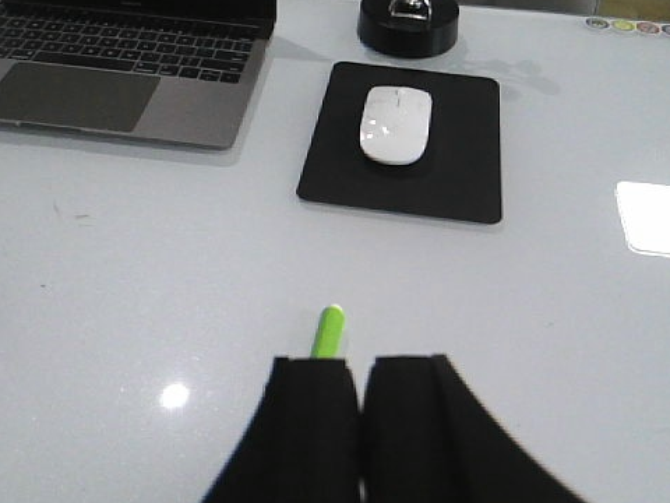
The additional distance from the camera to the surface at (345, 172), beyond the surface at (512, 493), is 48.2 centimetres.
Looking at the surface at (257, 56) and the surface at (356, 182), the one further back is the surface at (257, 56).
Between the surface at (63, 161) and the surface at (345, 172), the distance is 22.8 centimetres.
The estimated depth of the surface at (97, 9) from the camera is 71.3 centimetres.
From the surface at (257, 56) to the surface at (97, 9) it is 18.9 centimetres.
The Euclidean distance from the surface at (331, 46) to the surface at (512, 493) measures 66.5 centimetres.
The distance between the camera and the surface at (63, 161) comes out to 56.2 centimetres.
